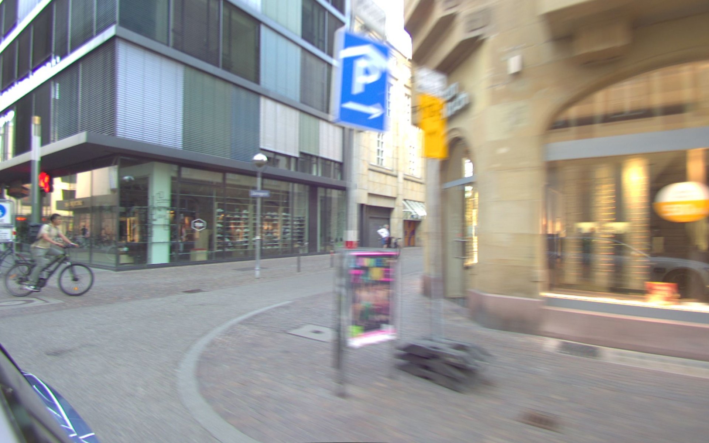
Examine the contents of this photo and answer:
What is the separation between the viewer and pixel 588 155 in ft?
16.3

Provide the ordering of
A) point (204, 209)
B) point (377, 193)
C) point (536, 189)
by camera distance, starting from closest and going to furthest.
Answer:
1. point (536, 189)
2. point (204, 209)
3. point (377, 193)

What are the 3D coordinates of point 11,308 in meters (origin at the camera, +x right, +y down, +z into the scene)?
(-6.14, 1.55, 6.70)

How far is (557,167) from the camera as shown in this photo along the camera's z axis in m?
5.30

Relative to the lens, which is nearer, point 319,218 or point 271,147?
point 271,147

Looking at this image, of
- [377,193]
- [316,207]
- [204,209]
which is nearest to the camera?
[316,207]

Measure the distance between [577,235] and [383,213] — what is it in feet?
73.7

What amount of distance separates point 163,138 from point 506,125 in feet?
39.5

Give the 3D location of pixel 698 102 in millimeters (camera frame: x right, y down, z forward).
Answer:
(5641, -1844, 5940)

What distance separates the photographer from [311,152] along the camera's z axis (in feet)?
65.0

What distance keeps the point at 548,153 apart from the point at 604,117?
8.86 feet

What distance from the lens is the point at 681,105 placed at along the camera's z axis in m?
6.12

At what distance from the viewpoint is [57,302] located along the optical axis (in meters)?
7.35

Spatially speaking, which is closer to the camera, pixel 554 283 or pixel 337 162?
pixel 554 283

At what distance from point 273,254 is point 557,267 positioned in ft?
54.3

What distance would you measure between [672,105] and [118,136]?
14.2 m

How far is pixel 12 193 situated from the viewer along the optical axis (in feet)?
61.8

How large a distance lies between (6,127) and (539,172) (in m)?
26.1

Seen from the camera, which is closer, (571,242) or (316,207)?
(571,242)

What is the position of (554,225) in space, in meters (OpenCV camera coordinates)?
(2.93, 0.07, 5.26)

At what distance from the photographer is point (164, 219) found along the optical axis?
45.0 ft

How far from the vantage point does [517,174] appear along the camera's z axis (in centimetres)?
521

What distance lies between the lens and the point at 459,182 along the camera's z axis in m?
6.82
